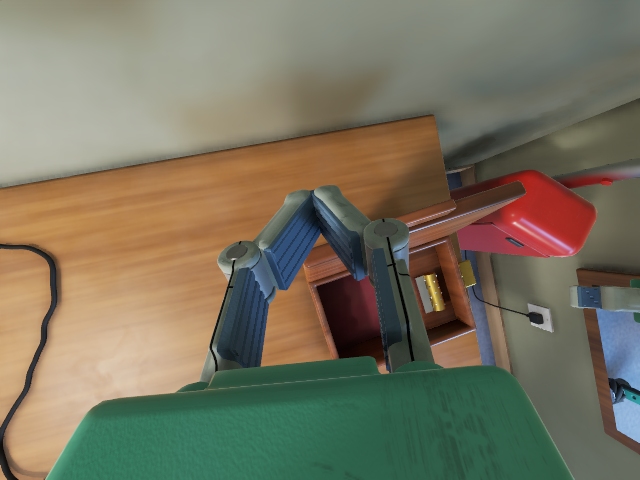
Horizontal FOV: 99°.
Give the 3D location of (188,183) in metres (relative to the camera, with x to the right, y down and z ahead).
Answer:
(-0.185, -0.079, 0.388)

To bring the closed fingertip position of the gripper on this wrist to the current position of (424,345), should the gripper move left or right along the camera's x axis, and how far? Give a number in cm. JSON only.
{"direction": "right", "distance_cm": 2.6}

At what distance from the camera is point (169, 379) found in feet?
1.275

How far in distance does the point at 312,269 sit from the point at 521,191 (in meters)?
0.179

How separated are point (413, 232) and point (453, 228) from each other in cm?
9.7

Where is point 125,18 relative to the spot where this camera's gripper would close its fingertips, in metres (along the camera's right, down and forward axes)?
(-0.110, -0.117, 0.032)

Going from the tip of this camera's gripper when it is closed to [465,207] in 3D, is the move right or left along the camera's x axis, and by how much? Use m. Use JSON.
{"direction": "right", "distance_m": 0.116}

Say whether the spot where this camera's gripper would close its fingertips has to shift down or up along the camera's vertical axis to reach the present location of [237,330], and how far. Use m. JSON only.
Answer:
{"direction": "down", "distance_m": 0.034}

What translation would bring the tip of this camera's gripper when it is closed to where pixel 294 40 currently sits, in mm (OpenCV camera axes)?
(-17, -138, 79)

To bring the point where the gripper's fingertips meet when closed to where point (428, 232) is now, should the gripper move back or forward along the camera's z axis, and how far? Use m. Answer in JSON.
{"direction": "forward", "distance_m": 0.119}

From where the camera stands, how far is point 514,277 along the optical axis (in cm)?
106.4

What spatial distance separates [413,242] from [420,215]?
0.092m

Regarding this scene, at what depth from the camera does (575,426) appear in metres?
0.936

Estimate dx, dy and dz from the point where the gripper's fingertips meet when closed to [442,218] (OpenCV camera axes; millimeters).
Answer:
(97, -7, 88)

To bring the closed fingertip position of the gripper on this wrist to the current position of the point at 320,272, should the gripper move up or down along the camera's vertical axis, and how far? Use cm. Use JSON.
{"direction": "down", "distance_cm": 4.1}

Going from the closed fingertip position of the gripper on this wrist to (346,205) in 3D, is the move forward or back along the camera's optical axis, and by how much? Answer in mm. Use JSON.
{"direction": "back", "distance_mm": 17}

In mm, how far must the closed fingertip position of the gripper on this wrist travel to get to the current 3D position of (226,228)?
299

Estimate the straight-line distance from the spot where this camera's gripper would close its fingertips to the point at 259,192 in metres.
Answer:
0.291

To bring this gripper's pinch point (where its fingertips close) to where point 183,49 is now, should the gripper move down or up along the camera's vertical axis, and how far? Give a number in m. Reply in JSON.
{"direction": "up", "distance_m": 0.122}

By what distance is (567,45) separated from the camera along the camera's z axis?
0.300m
